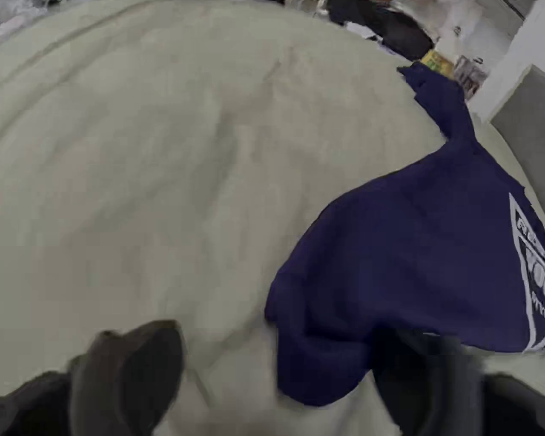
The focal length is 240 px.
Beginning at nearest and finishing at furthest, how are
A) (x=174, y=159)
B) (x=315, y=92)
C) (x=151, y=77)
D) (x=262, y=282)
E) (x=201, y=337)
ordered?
(x=201, y=337), (x=262, y=282), (x=174, y=159), (x=151, y=77), (x=315, y=92)

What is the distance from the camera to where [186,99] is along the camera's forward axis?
191 millimetres

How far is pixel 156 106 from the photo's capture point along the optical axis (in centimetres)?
17.8

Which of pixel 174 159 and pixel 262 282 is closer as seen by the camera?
pixel 262 282

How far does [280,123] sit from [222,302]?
0.515 ft

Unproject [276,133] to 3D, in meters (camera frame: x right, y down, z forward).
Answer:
(0.004, -0.070, 0.195)

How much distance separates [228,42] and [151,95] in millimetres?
186

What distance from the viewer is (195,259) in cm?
12.7

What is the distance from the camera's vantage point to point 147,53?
0.751 ft

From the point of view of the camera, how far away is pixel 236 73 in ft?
0.78

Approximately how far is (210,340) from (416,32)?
143.7 cm

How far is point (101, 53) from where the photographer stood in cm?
21.4

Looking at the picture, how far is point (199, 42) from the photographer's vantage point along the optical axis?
27.2cm

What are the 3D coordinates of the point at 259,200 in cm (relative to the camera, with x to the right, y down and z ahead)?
(-0.9, -1.1, 15.6)

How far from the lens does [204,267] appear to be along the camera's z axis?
4.95 inches

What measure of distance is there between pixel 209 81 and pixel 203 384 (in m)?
0.25

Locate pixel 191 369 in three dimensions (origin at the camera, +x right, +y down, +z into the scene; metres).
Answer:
(-0.040, 0.074, 0.100)

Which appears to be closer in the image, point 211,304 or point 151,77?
point 211,304

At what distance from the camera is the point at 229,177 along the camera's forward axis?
16.0cm

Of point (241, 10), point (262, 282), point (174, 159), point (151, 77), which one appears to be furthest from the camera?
point (241, 10)

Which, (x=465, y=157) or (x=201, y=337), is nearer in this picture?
(x=201, y=337)

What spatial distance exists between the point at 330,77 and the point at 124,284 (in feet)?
1.12

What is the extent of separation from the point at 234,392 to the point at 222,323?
37 millimetres
